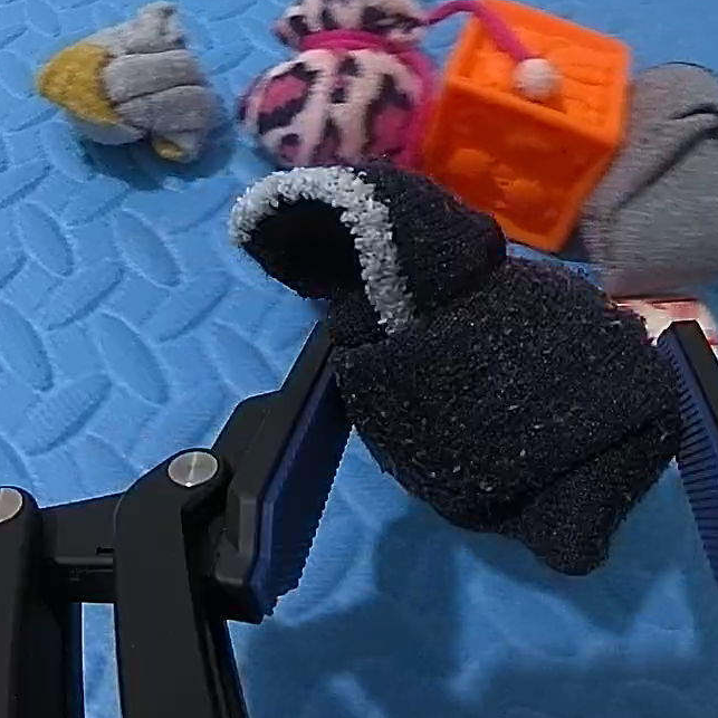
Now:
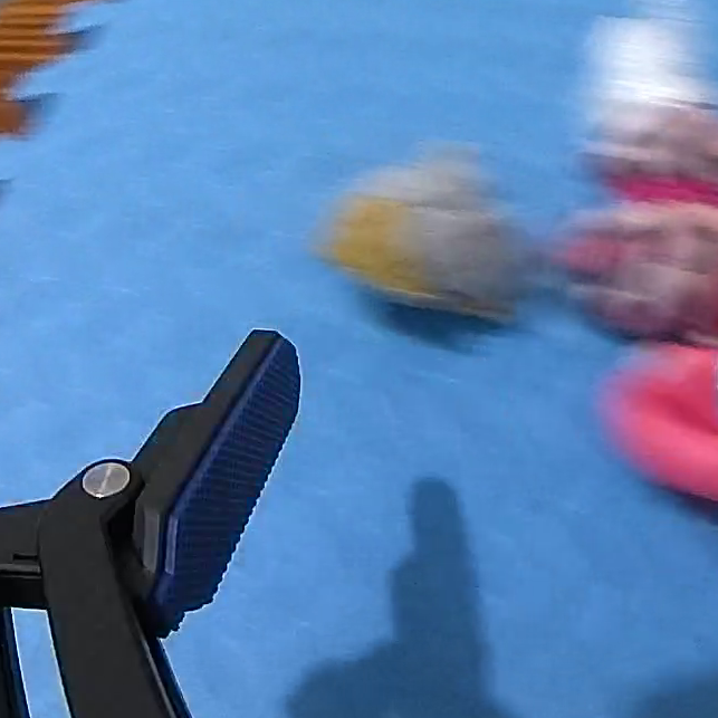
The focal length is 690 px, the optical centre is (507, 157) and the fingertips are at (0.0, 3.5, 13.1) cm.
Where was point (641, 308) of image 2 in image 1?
[293, 140]
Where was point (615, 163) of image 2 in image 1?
[287, 21]
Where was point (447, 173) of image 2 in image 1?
[146, 24]
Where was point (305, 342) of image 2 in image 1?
[23, 180]
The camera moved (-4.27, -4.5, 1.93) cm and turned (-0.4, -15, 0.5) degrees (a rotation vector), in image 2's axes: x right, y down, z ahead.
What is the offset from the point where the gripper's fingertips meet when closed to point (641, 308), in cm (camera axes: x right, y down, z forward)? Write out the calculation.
Same point in image 1: (293, 140)
Lens distortion: small
Corrected for the turn = (293, 140) rotated by (0.4, 15, -0.5) degrees = (480, 137)
Shift in y = 137 − 308 = -171 px
Pixels from centre = 137 − 157 = -20 px
Depth = (focal length × move down − pixels from centre × move ahead) ÷ shift = (690 × (-4.5) − (-20) × 1.93) ÷ (-171) = (-3105 − (-38.6)) ÷ (-171) = -3066.4 ÷ (-171) = 17.9 cm
Right of the camera ≈ 3.6 cm
Down from the camera ≈ 4.1 cm
From the fingertips = (right, down, depth) − fingertips = (3.6, 4.1, 17.9) − (0.0, 3.5, 13.1) = (3.6, 0.6, 4.8) cm
Between the fingers? no
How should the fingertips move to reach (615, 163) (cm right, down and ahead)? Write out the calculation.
Same point in image 1: (287, 21)
Lens distortion: small
Corrected for the turn = (287, 21) rotated by (0.4, 15, -0.5) degrees = (473, 23)
Shift in x = 473 − 615 = -142 px
Pixels from centre = 473 − 507 = -34 px
Depth = (focal length × move right − pixels from centre × move ahead) ÷ shift = (690 × (-4.27) − (-34) × 1.93) ÷ (-142) = (-2946.3 − (-65.62)) ÷ (-142) = -2880.68 ÷ (-142) = 20.3 cm
Right of the camera = (x − centre x) × depth ÷ focal length = (615 − 507) × 20.3 ÷ 690 = 3.2 cm
Down from the camera = (y − centre y) × depth ÷ focal length = (163 − 157) × 20.3 ÷ 690 = 0.2 cm
From the fingertips = (right, down, depth) − fingertips = (3.2, 0.2, 20.3) − (0.0, 3.5, 13.1) = (3.2, -3.3, 7.2) cm
Between the fingers? no
